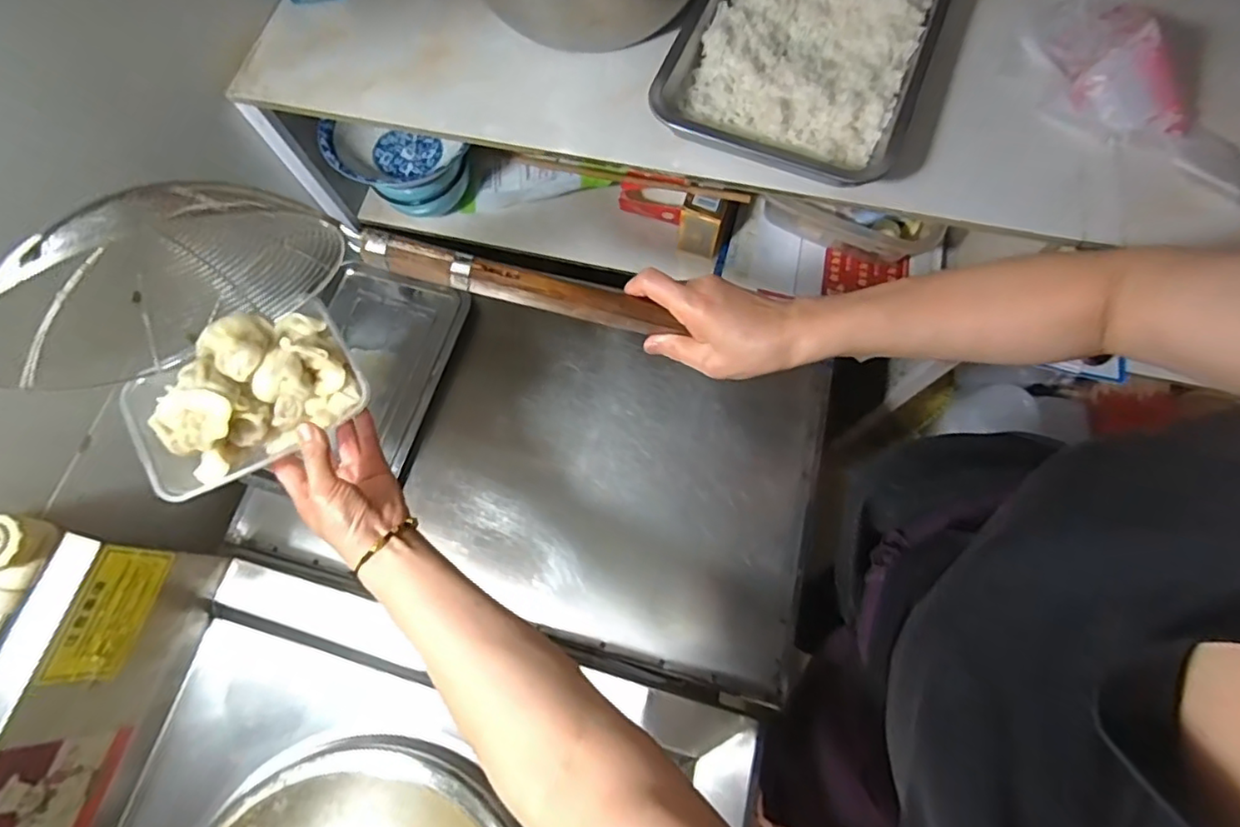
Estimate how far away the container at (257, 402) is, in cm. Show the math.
Edge pixels: (136, 451), (341, 340)
Real size ≈ 18.1 cm
Apparent size = √((341 - 136)² + (451 - 340)²) = 233 px
Focal length ≈ 620 px
Distance = focal length × real size / apparent size = 620 × 18.1 / 233 = 48.2 cm
